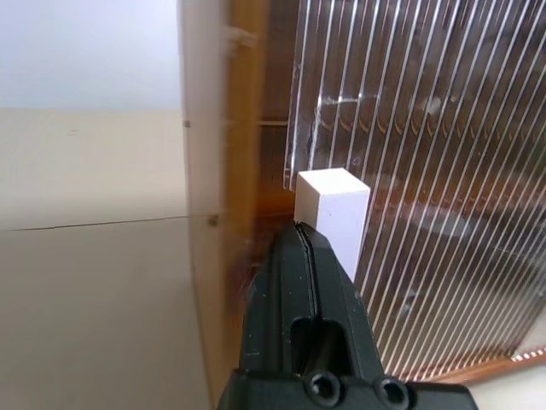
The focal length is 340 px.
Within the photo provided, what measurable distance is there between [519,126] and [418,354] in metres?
0.12

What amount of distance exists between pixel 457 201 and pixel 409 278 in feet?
0.13

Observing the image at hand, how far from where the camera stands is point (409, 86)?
10.5 cm

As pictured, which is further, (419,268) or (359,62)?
(419,268)

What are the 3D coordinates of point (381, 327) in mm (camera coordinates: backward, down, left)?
(-151, 55, -49)

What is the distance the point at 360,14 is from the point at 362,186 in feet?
0.15

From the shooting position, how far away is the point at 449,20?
98 mm

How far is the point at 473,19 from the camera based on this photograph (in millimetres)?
100

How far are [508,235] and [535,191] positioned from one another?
2.2 cm

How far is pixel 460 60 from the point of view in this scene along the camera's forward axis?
0.10 meters

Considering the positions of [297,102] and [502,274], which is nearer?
[297,102]

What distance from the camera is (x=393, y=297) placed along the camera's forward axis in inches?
5.74

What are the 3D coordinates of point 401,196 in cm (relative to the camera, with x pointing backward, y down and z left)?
(-12.3, -0.3, -4.7)

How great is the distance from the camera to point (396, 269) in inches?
5.46

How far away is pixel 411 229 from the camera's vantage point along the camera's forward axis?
131 millimetres

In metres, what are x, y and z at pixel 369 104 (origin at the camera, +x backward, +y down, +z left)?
(-0.105, -0.032, -0.031)

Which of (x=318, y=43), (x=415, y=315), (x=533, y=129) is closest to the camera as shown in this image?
(x=318, y=43)

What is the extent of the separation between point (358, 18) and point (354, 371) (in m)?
0.09

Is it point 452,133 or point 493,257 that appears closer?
point 452,133

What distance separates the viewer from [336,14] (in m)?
0.09

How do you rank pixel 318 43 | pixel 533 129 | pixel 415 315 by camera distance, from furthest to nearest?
pixel 415 315
pixel 533 129
pixel 318 43

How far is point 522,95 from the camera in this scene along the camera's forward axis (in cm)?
11.4

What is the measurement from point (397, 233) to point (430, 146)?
0.04 meters
